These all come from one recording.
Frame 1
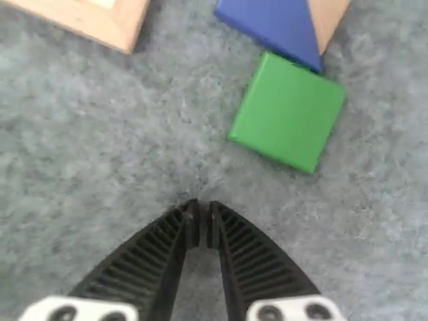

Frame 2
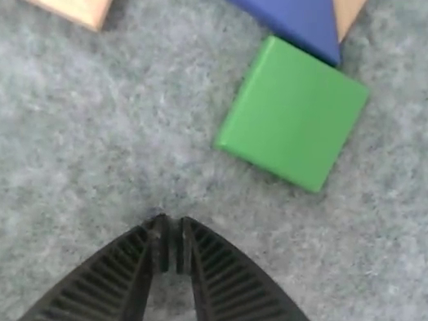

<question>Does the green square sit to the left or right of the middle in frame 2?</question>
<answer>right</answer>
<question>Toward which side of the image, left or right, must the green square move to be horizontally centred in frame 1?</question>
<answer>left</answer>
